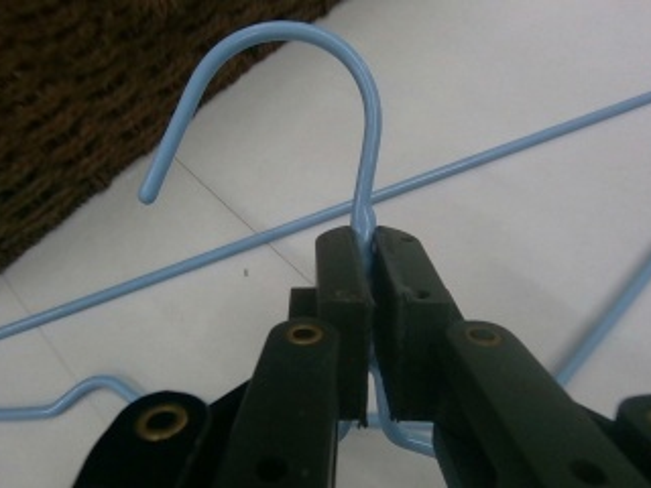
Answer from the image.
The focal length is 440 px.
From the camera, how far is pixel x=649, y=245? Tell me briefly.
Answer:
The camera is 17.6 cm from pixel x=649, y=245.
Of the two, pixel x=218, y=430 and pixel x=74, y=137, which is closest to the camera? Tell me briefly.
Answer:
That would be pixel x=218, y=430.
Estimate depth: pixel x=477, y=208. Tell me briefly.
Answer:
About 18.9 cm from the camera.
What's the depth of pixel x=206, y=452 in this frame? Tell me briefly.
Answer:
The depth is 5.4 cm.
